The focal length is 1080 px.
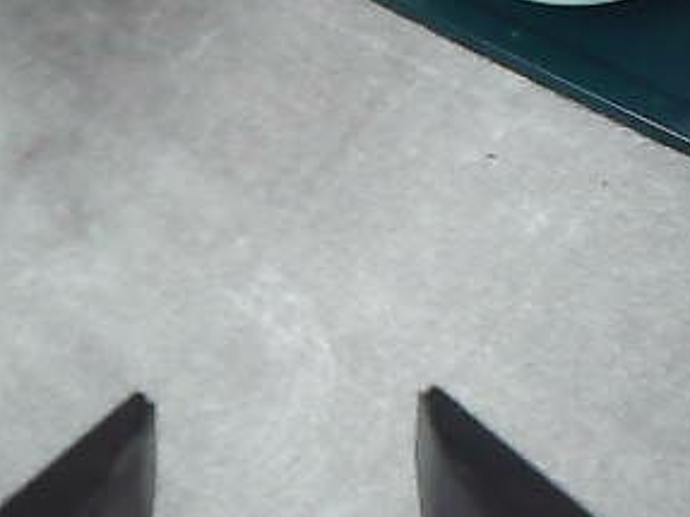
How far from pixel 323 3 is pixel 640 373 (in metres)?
0.16

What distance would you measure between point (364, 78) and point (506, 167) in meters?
0.06

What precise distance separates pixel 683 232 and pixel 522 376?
61 millimetres

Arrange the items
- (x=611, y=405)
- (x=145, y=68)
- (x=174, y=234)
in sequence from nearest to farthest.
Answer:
(x=611, y=405) → (x=174, y=234) → (x=145, y=68)

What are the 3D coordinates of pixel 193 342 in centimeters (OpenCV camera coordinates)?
(-4.7, 2.6, 33.7)

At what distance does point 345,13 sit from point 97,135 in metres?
0.10

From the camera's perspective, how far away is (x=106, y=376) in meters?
0.34

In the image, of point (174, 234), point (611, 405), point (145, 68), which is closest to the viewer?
point (611, 405)

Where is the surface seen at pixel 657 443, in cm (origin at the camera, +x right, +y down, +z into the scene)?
(8.2, 4.8, 29.8)

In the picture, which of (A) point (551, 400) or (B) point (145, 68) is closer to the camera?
(A) point (551, 400)

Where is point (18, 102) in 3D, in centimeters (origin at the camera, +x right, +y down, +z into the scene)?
(-11.8, -5.6, 38.2)

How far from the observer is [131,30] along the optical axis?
1.249 ft

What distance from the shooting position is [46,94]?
1.247 ft

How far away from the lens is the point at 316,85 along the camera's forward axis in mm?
356

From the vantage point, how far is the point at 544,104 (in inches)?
13.22

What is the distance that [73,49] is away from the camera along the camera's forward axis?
384 millimetres

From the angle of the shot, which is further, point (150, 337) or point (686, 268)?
point (150, 337)

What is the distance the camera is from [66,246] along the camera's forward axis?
1.176 feet

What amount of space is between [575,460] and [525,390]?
0.074 feet

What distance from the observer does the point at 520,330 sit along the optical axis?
0.32 metres

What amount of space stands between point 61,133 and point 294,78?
0.09 metres

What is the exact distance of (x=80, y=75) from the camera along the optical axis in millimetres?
379

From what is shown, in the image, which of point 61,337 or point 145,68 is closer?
point 61,337
